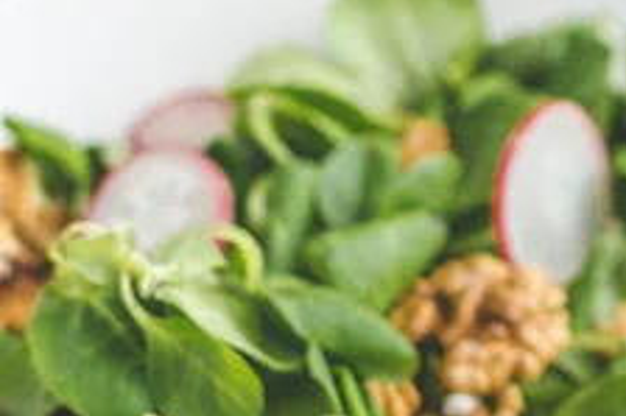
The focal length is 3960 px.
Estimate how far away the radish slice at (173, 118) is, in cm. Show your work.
Opposite edges: (131, 127), (231, 123)
Real span: about 1.9 cm
Apparent span = sqrt((231 - 131)^2 + (127 - 123)^2) = 100 px
Distance = focal length * real span / apparent span = 3960 * 1.9 / 100 = 75.2 cm
